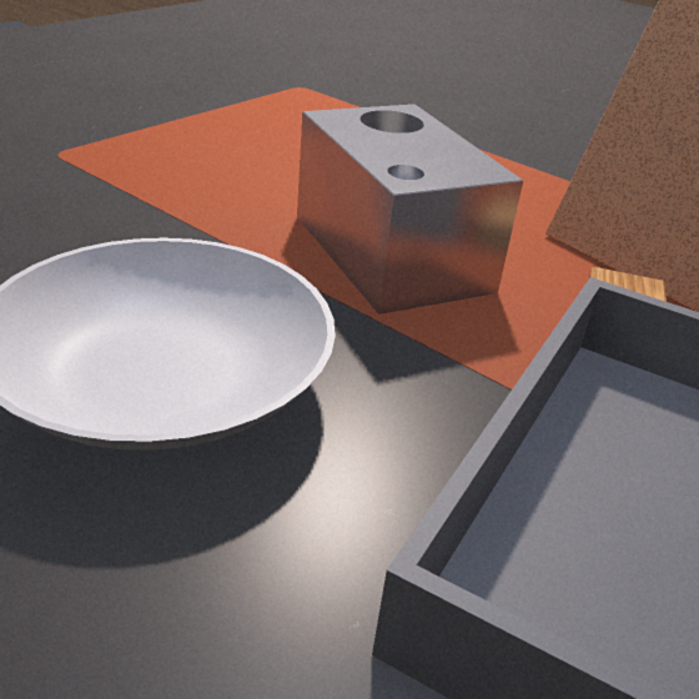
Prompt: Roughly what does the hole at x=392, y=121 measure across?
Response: 3.5cm

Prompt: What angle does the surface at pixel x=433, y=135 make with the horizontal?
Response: 0 degrees

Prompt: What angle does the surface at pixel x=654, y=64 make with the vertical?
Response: 22 degrees

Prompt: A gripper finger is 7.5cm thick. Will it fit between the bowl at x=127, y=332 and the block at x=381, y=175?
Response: Nope

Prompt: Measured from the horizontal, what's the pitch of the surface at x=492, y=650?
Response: 90 degrees

